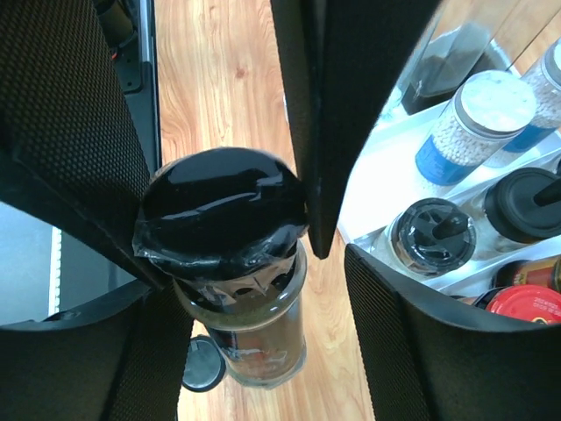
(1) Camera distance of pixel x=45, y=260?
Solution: 399 mm
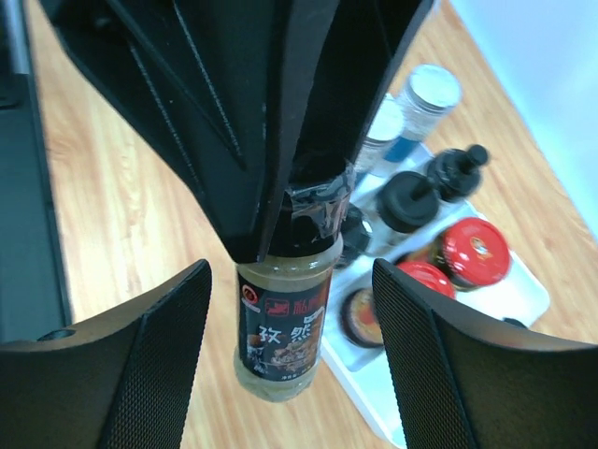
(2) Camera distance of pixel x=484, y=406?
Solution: 65 mm
